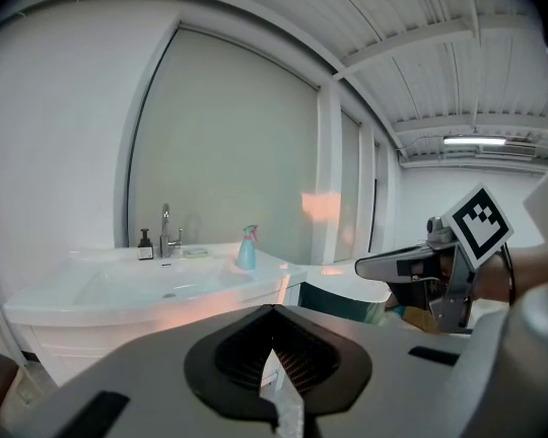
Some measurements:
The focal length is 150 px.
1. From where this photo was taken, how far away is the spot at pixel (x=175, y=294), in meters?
0.548 m, roughly.
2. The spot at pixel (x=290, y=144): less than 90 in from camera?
yes
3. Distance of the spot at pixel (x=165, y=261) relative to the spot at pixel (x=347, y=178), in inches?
Approximately 84.4 in.
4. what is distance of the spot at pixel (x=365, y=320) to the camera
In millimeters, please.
Around 637 mm.
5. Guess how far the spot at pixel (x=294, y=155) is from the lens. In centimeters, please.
Maybe 135.6 cm.
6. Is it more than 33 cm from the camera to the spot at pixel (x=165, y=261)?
yes
